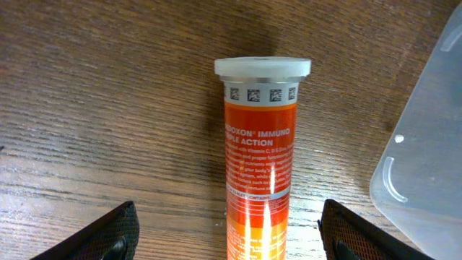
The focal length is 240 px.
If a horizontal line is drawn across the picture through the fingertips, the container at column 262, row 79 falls above it.
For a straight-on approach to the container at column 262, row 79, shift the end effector 1.1 centimeters to the right and 5.4 centimeters up.
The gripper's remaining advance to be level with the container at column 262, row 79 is 0.5 centimeters.
